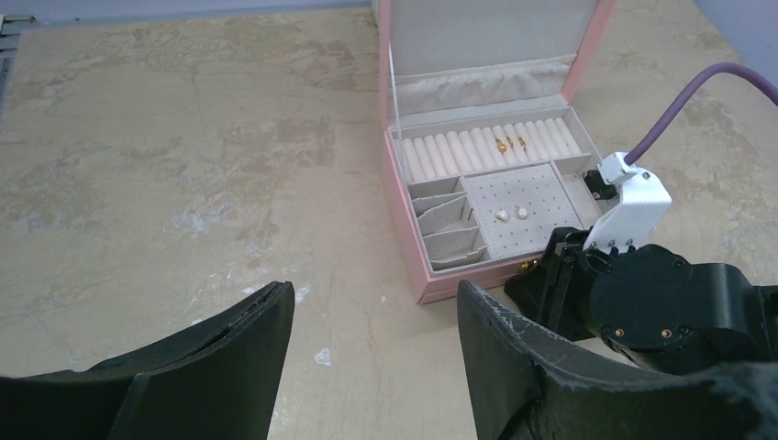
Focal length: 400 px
<question>Is the pink jewelry box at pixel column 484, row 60 rightward of where the gripper currently is? (Y/N)</question>
<answer>Y</answer>
<question>Advance the TCP 16 cm along its approach direction: would it remain short of the pink jewelry box? (Y/N)</question>
<answer>Y</answer>
